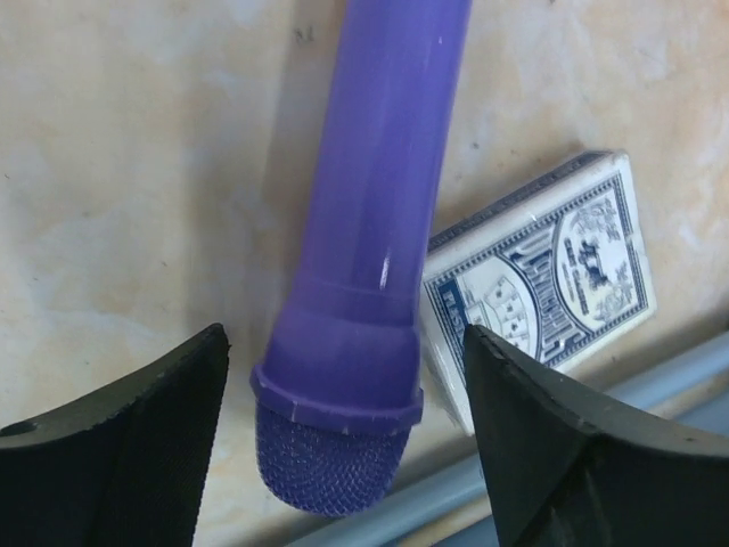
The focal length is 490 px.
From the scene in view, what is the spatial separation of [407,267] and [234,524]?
0.113 metres

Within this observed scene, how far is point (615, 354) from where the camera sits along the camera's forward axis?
0.216 metres

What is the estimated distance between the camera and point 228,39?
5.27 inches

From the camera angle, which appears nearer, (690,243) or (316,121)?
(316,121)

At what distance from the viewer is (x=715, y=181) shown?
214 millimetres

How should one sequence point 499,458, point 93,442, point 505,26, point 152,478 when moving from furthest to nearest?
point 505,26 → point 499,458 → point 152,478 → point 93,442

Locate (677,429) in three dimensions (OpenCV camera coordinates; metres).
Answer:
(0.047, 0.023, 0.075)

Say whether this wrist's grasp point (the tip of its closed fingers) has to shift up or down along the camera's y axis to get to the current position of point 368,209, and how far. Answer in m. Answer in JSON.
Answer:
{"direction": "up", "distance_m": 0.035}

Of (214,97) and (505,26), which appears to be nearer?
(214,97)

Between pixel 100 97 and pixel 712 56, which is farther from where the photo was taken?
pixel 712 56

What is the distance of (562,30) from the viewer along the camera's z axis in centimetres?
17.1

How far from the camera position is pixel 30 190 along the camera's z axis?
0.409ft

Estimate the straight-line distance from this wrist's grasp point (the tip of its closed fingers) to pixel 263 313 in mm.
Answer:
28

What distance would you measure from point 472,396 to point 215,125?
4.15 inches

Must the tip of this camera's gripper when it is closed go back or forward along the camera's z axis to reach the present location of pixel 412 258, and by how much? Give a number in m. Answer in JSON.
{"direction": "back", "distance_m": 0.020}

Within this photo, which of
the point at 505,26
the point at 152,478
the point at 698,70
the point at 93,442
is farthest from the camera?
the point at 698,70

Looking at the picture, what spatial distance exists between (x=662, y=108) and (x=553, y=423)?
16.3 cm

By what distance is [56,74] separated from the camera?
12.1 centimetres

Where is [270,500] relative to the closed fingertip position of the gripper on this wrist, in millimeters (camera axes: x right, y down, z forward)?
(-27, 61, 22)

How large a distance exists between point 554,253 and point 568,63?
6.8 cm

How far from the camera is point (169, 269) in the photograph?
14.2cm

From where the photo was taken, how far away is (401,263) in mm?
127

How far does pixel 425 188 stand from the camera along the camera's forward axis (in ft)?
0.422

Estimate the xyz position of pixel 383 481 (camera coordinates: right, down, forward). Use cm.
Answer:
(0.5, 5.7, 13.4)

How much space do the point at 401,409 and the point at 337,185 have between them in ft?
0.195

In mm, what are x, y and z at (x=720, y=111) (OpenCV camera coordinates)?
(146, -67, 206)
